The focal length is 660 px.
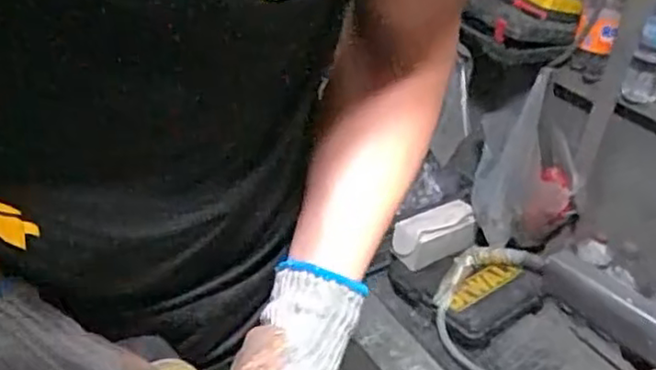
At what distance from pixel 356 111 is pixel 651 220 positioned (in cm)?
116.2

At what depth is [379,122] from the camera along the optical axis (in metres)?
0.41

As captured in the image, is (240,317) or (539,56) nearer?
(240,317)

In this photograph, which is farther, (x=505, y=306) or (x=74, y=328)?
(x=505, y=306)

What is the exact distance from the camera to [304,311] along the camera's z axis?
37.6cm

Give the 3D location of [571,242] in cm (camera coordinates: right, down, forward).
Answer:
(56.2, 13.3, 152.4)

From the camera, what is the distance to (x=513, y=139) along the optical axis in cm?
146.9

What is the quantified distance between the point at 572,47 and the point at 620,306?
0.88 m

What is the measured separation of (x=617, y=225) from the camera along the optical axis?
56.79 inches

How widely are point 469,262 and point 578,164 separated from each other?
2.780 ft

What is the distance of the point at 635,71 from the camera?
1.28 metres

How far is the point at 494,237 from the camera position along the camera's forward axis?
59.68 inches

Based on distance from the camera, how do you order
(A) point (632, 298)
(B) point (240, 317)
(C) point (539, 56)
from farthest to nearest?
(C) point (539, 56), (A) point (632, 298), (B) point (240, 317)

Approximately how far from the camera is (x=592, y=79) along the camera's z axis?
1362 mm

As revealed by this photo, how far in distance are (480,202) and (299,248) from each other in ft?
3.88

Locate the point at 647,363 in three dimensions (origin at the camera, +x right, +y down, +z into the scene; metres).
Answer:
(0.251, 0.140, 0.519)

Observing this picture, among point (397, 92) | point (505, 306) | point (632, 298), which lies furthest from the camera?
point (505, 306)

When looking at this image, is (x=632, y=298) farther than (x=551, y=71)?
No

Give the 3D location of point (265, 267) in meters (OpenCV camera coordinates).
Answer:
(-0.042, 0.056, 0.446)

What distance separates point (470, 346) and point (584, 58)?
0.66 meters

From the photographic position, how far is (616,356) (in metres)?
1.38

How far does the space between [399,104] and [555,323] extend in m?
1.26

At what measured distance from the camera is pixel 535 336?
59.66 inches
